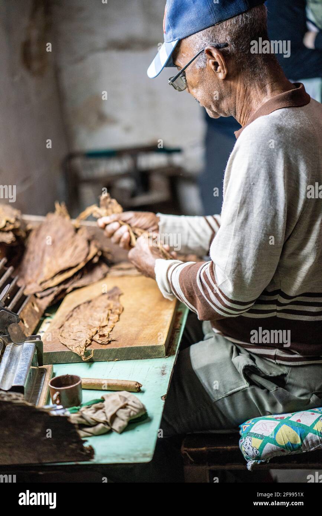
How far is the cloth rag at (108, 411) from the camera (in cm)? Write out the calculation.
Opposite edges: (78, 430), (142, 402)
Physical size ≈ 20.3 cm
Size in pixels = √((142 − 78)² + (430 − 402)²) = 70 px
Focal length ≈ 470 px
Depth = focal length × physical size / size in pixels = 470 × 20.3 / 70 = 136.3 cm
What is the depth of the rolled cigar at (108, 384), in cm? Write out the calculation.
Opposite edges: (81, 383), (141, 387)
Physical size ≈ 19.7 cm
Size in pixels = √((141 − 81)² + (387 − 383)²) = 60 px
Depth = focal length × physical size / size in pixels = 470 × 19.7 / 60 = 154.3 cm
